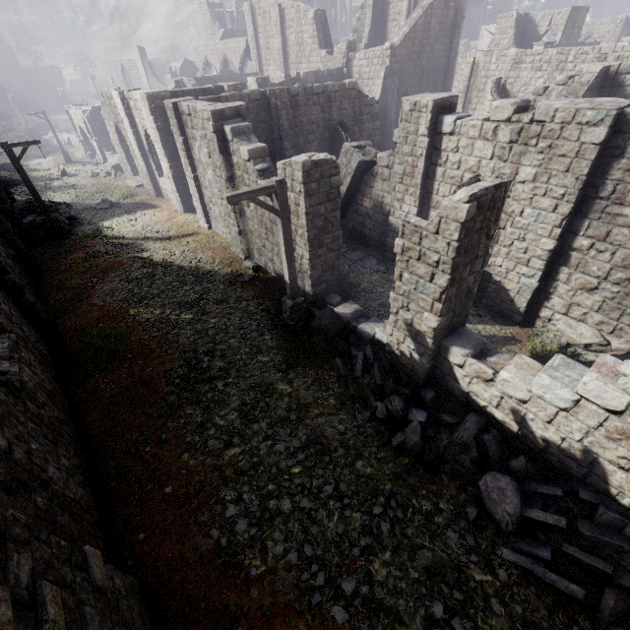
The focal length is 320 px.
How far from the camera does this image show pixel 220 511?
6211mm

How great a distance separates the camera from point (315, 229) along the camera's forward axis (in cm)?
936

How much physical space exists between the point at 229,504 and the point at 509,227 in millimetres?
10302

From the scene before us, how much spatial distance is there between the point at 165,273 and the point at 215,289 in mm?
2967

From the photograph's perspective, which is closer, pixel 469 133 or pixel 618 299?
pixel 618 299

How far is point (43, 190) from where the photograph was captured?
84.6 feet

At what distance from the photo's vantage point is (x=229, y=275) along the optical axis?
44.7 feet

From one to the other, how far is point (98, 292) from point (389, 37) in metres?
39.9

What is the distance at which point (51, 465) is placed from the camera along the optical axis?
532 cm

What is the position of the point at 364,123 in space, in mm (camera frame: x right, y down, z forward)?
(3282, -12641, 20797)

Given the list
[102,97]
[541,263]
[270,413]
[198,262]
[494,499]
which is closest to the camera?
[494,499]

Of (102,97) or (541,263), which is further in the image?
(102,97)

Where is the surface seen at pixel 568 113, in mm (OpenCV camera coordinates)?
(5862, -4656, 7285)

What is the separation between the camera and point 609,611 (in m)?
4.69

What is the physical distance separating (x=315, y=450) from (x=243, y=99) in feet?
55.0

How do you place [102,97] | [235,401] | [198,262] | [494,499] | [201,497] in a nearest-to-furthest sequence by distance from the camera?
1. [494,499]
2. [201,497]
3. [235,401]
4. [198,262]
5. [102,97]

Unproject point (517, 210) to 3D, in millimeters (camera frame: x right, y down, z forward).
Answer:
(5785, -2998, 9008)

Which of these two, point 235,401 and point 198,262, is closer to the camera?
point 235,401

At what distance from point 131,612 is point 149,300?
32.5 ft

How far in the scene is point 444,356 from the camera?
7207 millimetres

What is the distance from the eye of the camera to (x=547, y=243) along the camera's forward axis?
8.68 m

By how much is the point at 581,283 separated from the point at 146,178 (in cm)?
2604

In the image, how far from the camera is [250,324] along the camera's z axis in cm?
1089
